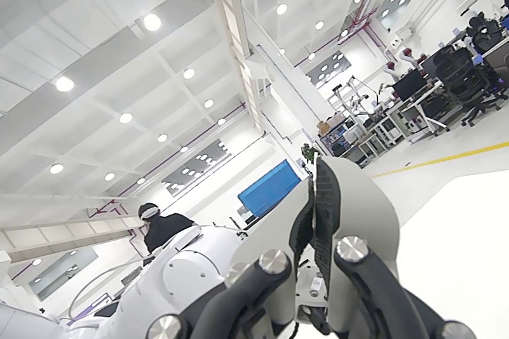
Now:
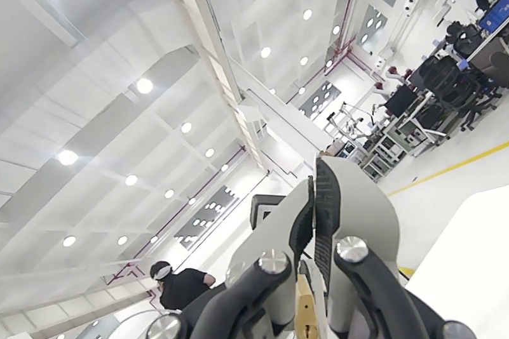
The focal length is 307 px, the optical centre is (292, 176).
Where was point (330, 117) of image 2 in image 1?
[335, 88]
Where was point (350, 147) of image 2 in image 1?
[350, 122]
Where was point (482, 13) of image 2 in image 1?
[507, 11]
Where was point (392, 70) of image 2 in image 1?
[407, 51]
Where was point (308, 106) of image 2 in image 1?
[315, 73]
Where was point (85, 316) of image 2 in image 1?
[64, 244]
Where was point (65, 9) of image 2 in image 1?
out of view
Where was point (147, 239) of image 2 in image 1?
[134, 180]
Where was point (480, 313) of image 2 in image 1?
[440, 262]
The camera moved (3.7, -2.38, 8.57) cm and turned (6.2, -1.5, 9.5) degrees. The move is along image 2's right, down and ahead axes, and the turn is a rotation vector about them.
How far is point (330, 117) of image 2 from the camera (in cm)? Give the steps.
Match in image 1: (335, 88)
Lens distortion: small
Corrected for the turn = (335, 88) rotated by (-6.2, 1.5, -9.5) degrees = (330, 116)
Parallax in y = 116 − 117 = -1 px, too small to triangulate
Depth by eye ≈ 635.7 cm
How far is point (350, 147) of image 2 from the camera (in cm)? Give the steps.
Match in image 1: (350, 122)
Lens distortion: small
Corrected for the turn = (350, 122) rotated by (-6.2, 1.5, -9.5) degrees = (351, 146)
Parallax in x = 351 − 350 = 1 px, too small to triangulate
Depth by eye ≈ 627.0 cm
